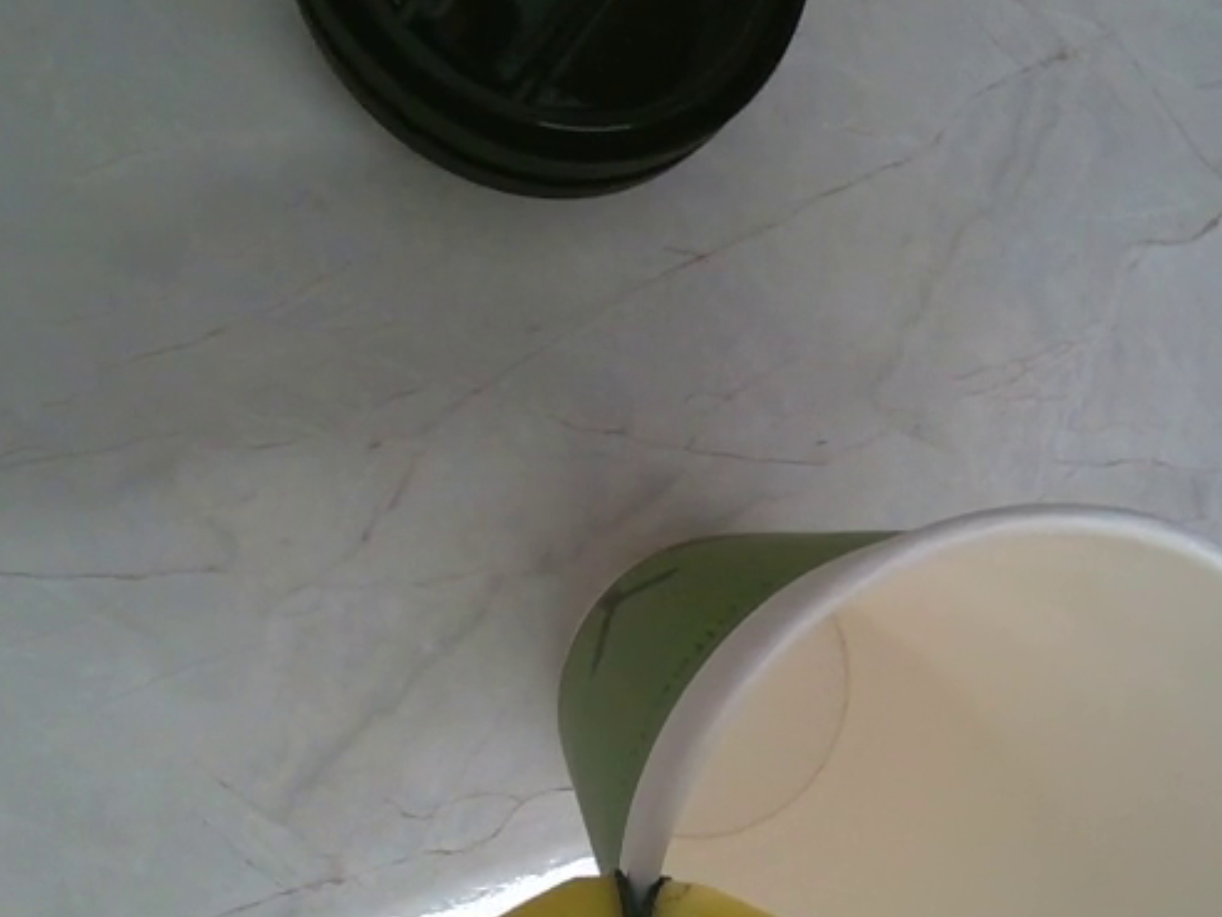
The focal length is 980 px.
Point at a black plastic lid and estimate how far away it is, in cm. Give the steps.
Pixel: (536, 85)
Endpoints: (348, 85), (762, 85)
Span in the image = 762 − 348 = 414 px
Physical span ≈ 7.0 cm
Depth = focal length × physical span / span in the image = 980 × 7.0 / 414 = 16.6 cm
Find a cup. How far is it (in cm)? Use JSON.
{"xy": [1032, 754], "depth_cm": 15.3}
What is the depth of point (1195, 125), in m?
0.223
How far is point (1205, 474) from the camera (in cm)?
23.4
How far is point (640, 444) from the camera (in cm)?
20.3
